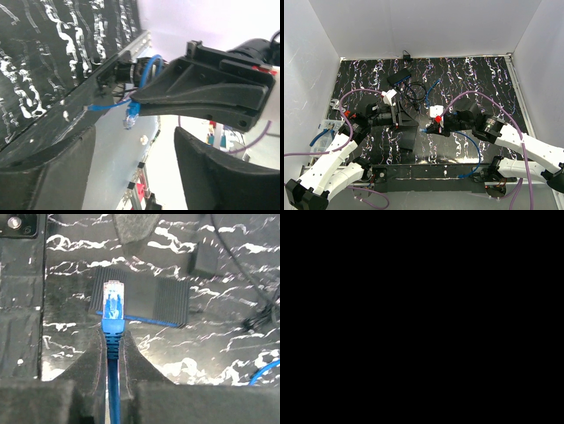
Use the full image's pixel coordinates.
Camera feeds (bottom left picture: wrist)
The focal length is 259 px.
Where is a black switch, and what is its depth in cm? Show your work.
Location: (150, 302)
Edge pixels: (136, 321), (144, 274)
Apparent span = √((144 − 136)² + (321 − 274)²) = 48 px
Real span ≈ 6.8 cm
Distance = focal length × real span / apparent span = 259 × 6.8 / 48 = 36.7 cm
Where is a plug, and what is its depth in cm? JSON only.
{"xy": [113, 299], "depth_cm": 14.6}
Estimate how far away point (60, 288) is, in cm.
38.3
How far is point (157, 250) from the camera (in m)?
0.416
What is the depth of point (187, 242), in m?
0.426
